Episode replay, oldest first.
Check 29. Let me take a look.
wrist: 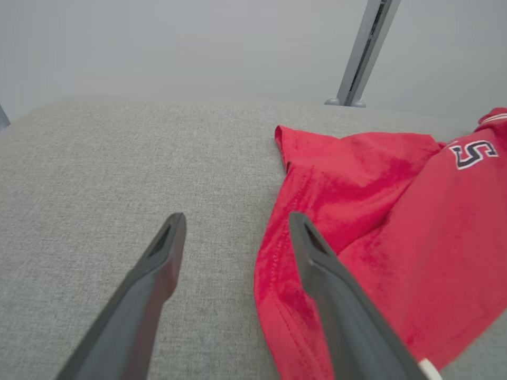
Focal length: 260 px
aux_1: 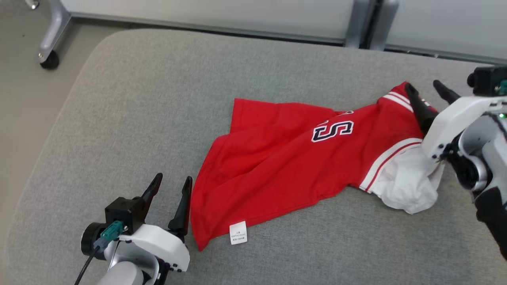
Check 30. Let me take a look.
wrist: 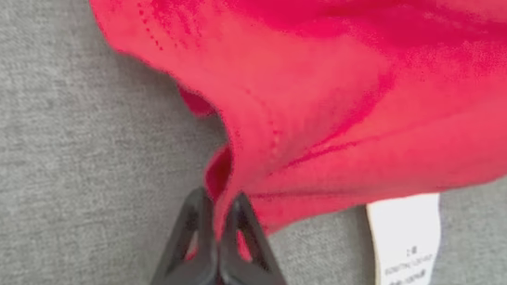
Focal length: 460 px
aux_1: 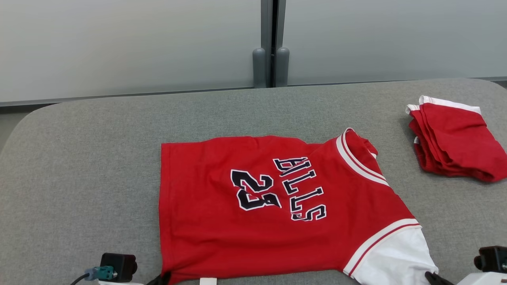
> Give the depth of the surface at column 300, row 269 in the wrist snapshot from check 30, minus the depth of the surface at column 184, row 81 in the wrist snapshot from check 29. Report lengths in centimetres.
-51.5 cm.
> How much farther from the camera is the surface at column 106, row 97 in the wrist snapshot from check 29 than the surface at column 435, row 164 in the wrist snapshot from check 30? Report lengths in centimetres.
20.8 cm.
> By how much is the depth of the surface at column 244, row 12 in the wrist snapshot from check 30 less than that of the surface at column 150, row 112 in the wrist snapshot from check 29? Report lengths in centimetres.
18.8 cm.
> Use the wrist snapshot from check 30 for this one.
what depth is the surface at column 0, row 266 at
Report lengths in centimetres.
10.3 cm.
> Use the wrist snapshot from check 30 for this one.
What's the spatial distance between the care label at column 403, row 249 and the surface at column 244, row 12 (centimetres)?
8.4 cm.
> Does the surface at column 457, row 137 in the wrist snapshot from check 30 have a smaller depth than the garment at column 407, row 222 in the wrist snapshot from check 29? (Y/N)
Y.
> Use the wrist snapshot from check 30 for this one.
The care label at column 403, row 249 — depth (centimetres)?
13.9 cm.
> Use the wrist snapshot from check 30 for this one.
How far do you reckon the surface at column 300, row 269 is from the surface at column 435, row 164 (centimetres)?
5.1 cm.
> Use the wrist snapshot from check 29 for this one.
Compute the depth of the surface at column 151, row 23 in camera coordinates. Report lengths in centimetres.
54.8 cm.
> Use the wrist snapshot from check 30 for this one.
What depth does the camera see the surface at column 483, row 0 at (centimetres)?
14.5 cm.
